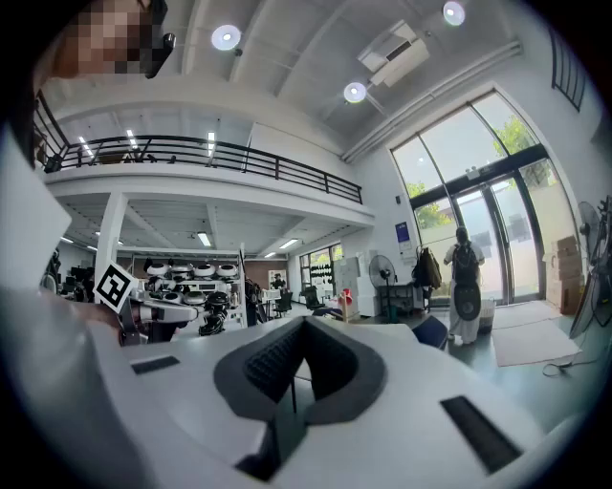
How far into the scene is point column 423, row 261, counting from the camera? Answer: Looks like 7.9 feet.
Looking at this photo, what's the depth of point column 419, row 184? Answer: 9.4 feet, roughly.
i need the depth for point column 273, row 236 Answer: It's 15.2 feet away.
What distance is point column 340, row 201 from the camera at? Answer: I'd estimate 10.1 feet.
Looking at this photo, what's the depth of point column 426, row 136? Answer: About 8.4 feet.
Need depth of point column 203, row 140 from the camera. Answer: 6.5 feet from the camera.
